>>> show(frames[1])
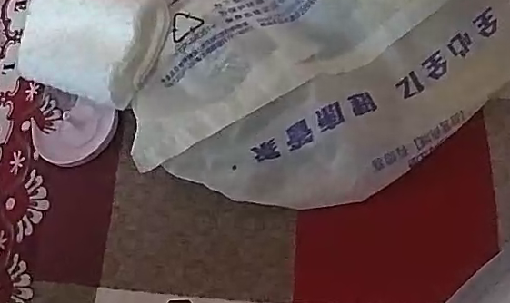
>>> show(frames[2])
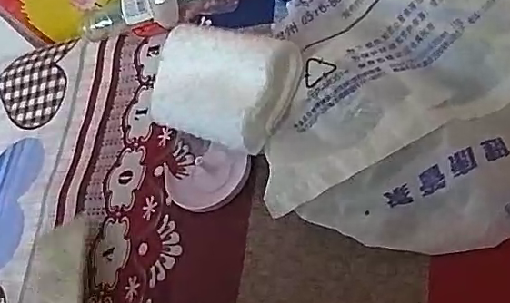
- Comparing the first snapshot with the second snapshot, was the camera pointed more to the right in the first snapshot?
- Yes
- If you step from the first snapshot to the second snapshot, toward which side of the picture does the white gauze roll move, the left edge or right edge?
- Right edge
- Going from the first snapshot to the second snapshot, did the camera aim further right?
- No
